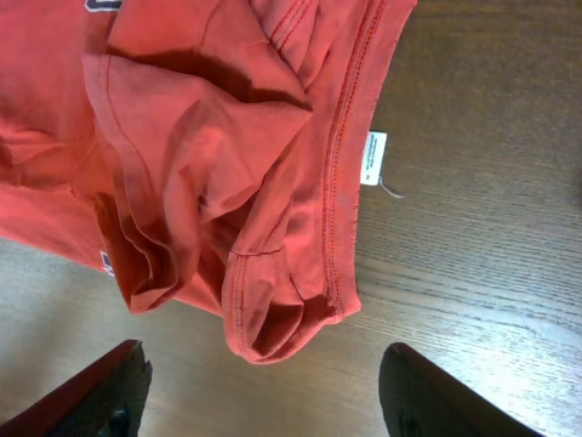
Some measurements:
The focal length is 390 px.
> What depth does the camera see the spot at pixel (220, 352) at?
33.0 cm.
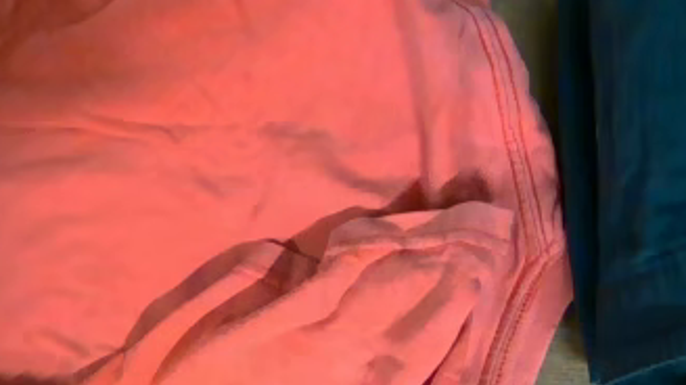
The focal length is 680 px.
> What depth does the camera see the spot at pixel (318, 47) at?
33.4 cm.
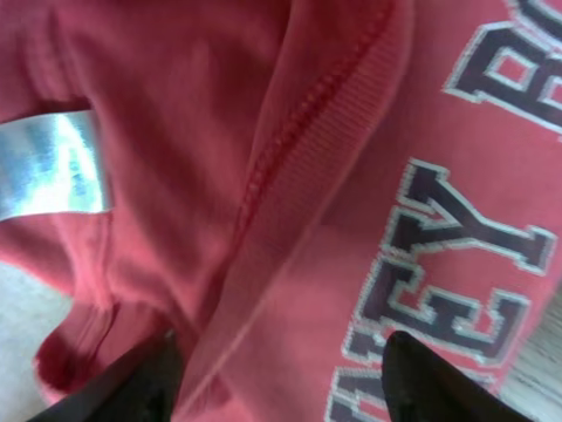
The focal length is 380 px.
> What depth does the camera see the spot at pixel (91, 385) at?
6.4 cm.
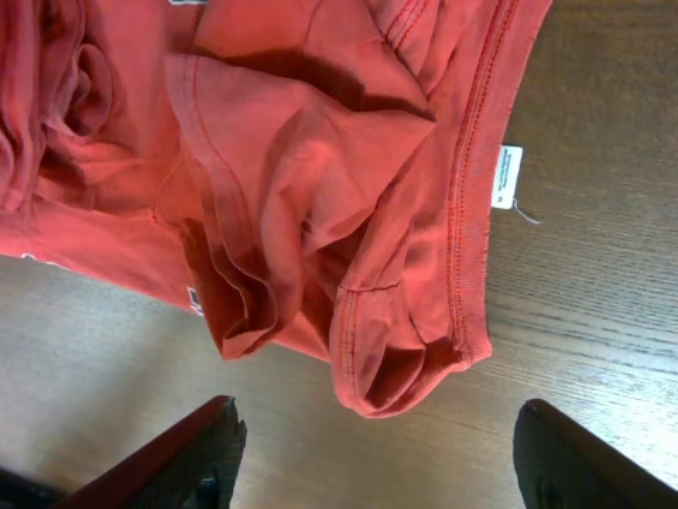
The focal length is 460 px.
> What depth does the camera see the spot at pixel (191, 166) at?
27.7 cm.
